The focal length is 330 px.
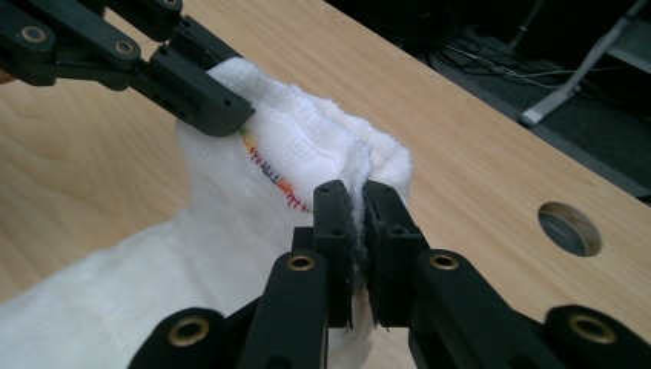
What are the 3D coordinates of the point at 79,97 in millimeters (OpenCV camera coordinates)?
(-201, -71, 271)

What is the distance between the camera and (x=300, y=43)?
14.57 inches

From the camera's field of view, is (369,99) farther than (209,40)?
Yes

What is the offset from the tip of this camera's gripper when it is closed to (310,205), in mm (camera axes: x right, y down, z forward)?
(-13, 0, -10)

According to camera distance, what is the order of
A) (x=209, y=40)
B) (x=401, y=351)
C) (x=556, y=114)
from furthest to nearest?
(x=556, y=114)
(x=401, y=351)
(x=209, y=40)

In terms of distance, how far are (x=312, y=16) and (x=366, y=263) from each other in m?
0.400

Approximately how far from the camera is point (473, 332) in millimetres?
50

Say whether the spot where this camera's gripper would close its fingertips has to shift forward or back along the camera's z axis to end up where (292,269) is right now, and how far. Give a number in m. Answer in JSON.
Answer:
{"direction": "back", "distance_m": 0.048}

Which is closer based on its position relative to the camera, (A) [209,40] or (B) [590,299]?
(A) [209,40]

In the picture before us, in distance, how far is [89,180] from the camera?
0.226m

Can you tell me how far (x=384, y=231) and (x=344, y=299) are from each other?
0.057ft

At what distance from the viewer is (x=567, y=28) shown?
5.052ft

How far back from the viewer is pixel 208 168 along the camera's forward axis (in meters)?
0.135

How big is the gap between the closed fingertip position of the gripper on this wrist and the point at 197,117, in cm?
6.9

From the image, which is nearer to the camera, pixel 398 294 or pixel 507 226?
pixel 398 294

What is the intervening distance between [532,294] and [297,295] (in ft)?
0.732

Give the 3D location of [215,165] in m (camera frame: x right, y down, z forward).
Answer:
(-0.043, -0.007, 0.132)

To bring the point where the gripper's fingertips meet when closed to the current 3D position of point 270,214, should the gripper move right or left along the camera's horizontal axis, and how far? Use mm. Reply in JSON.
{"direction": "left", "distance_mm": 29}

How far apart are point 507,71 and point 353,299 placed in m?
1.853

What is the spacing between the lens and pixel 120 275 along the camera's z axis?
18.8 centimetres

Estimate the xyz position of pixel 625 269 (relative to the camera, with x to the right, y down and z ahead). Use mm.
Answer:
(221, 63, 244)

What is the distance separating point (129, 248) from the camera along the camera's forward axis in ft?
0.653

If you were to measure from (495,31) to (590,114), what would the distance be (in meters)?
0.623

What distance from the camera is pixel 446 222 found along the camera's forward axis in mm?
247

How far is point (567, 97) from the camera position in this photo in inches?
62.07

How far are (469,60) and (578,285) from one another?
170.9 cm

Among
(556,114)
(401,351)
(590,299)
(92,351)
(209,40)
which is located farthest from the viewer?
(556,114)
